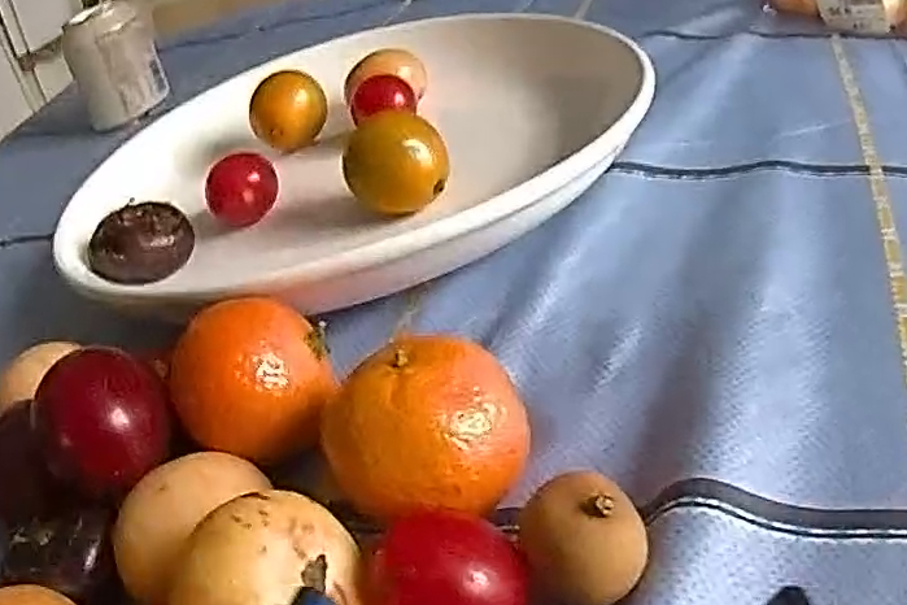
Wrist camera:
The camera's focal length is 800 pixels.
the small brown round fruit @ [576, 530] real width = 0.9 in.
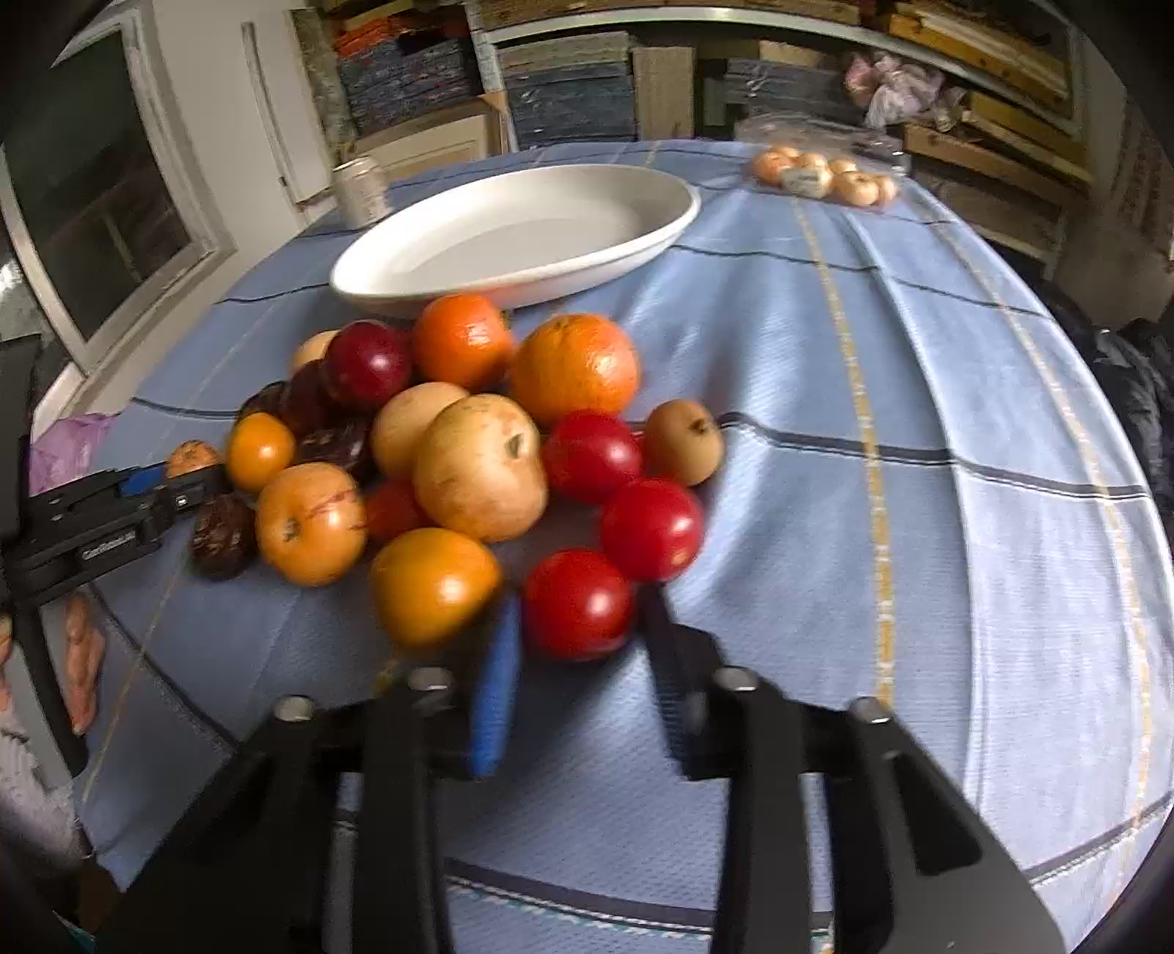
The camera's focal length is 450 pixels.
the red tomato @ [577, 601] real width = 1.1 in.
